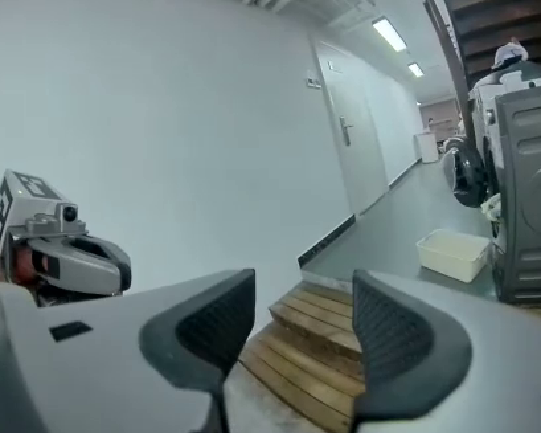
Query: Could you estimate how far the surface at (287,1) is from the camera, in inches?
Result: ~45.1 in
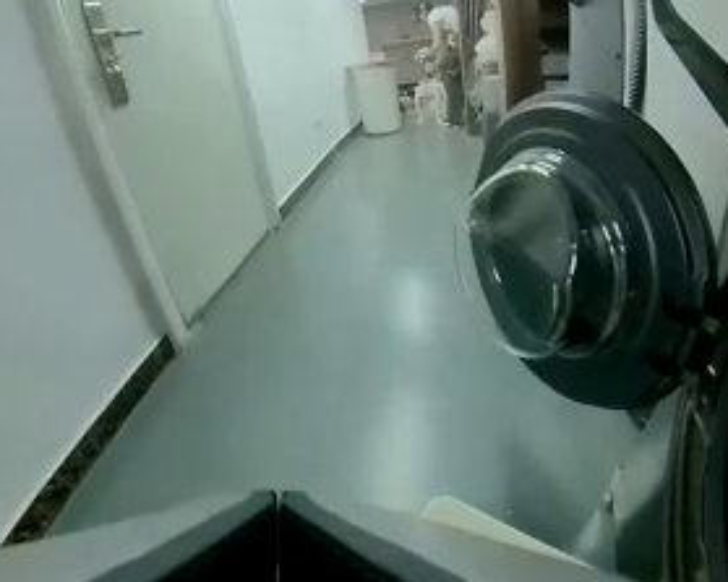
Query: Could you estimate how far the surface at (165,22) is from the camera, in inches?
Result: ~46.6 in
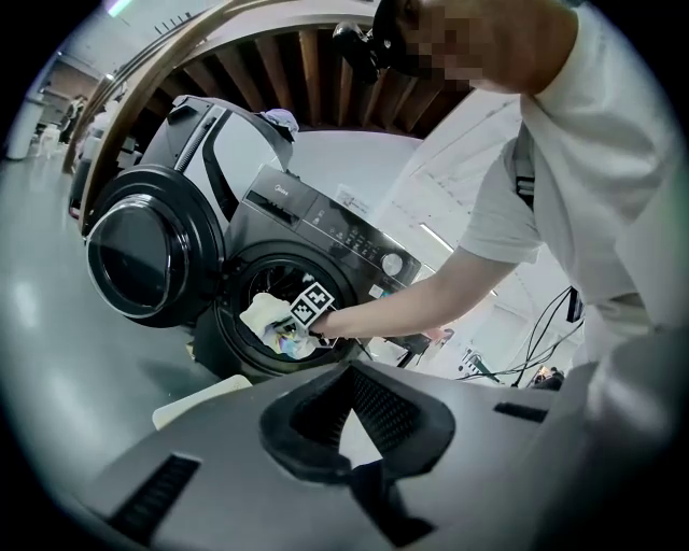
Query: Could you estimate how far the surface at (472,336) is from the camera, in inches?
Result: ~148.2 in
